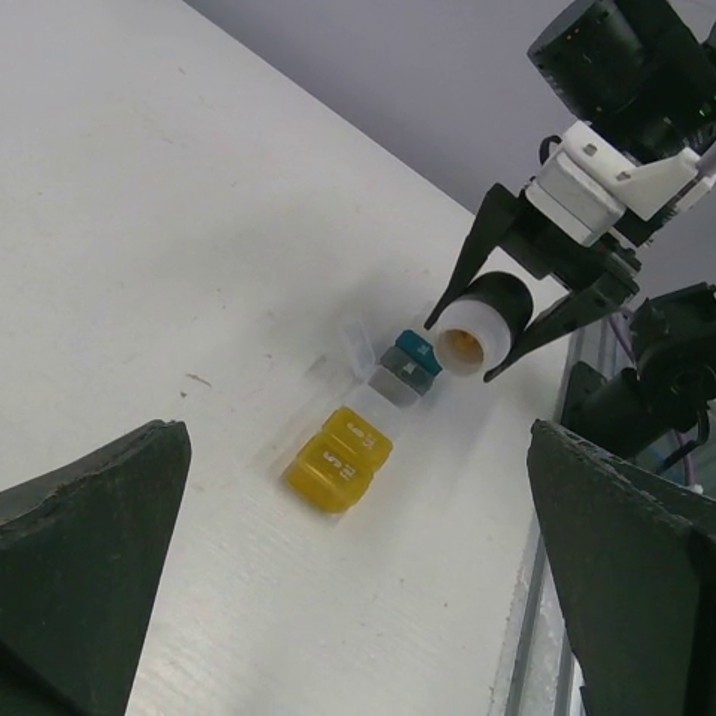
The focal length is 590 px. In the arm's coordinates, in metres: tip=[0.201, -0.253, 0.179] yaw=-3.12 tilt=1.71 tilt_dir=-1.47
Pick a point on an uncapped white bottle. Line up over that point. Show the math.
Uncapped white bottle: pixel (481, 322)
Spot straight below the gripper: (185, 661)
Error right in the image ≈ 0.115 m
Error up in the image ≈ 0.191 m
Image right, in the arm's axes = (cos(yaw), sin(yaw)) = (cos(-3.12), sin(-3.12)) = (-1.000, -0.022)
Image up, in the arm's axes = (-sin(yaw), cos(yaw)) = (0.022, -1.000)
Move = error right * image right + error up * image up = 0.115 * (-1.000, -0.022) + 0.191 * (0.022, -1.000) = (-0.111, -0.194) m
New position = tip + move = (0.201, -0.253) + (-0.111, -0.194) = (0.090, -0.447) m
Distance to move = sqrt((-0.111)^2 + (-0.194)^2) = 0.224 m
Lined up before the move (within 0.02 m)? 0.224 >= 0.02, so no
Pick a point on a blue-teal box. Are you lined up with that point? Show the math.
Blue-teal box: pixel (419, 349)
Spot straight below the gripper: (185, 661)
Error right in the image ≈ 0.114 m
Error up in the image ≈ 0.235 m
Image right, in the arm's axes = (cos(yaw), sin(yaw)) = (cos(-3.12), sin(-3.12)) = (-1.000, -0.022)
Image up, in the arm's axes = (-sin(yaw), cos(yaw)) = (0.022, -1.000)
Move = error right * image right + error up * image up = 0.114 * (-1.000, -0.022) + 0.235 * (0.022, -1.000) = (-0.109, -0.238) m
New position = tip + move = (0.201, -0.253) + (-0.109, -0.238) = (0.092, -0.491) m
Distance to move = sqrt((-0.109)^2 + (-0.238)^2) = 0.262 m
Lined up (within 0.02 m)? 0.262 >= 0.02, so no
